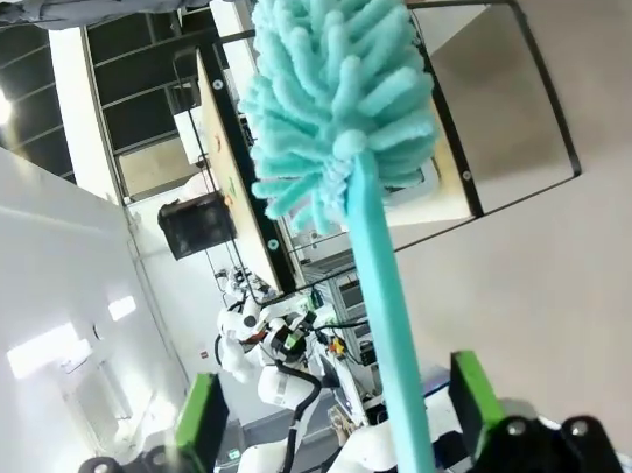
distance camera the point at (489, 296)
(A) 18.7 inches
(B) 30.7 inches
(B) 30.7 inches
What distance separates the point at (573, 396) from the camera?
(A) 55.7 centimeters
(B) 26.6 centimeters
(A) 55.7 centimeters
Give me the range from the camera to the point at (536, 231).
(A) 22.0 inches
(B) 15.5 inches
(A) 22.0 inches
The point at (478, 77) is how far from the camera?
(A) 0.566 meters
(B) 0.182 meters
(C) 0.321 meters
(A) 0.566 meters
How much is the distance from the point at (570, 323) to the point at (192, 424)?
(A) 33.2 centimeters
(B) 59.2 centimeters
(B) 59.2 centimeters
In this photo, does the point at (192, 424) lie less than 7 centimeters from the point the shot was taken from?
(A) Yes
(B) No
(B) No
